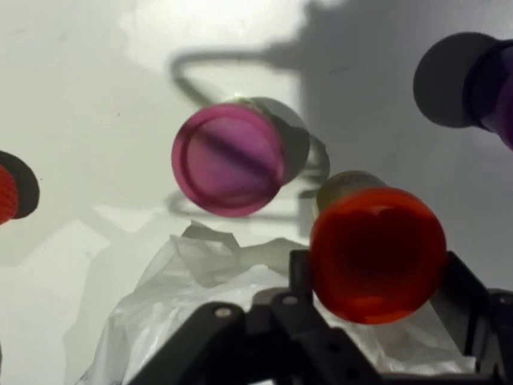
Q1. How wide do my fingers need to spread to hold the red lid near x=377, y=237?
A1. Roughly 4.8 cm

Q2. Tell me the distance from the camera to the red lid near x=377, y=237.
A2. Roughly 15.8 cm

